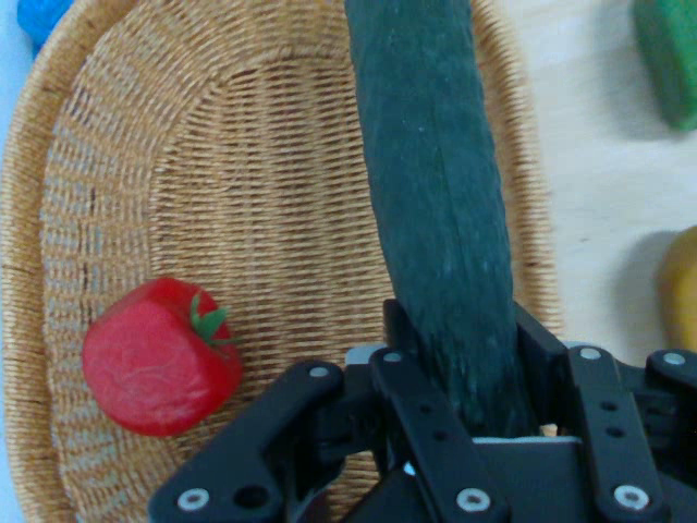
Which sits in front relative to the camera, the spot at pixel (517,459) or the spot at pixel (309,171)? The spot at pixel (517,459)
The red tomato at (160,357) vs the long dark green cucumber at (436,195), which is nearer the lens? The long dark green cucumber
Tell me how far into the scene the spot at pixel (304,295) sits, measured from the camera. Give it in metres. Around 0.358 metres
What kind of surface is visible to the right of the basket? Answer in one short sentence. It is a pale, light-coloured tabletop.
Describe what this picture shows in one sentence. A black gripper holds a long dark green cucumber over a woven basket that has a red tomato in it, with parts of other colourful objects at the edges of the view.
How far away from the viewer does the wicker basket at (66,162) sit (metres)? Around 0.368 metres
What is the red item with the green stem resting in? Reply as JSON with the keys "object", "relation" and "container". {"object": "red item with green stem", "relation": "in", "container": "wicker basket"}
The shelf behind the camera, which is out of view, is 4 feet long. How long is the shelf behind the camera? 4 feet long
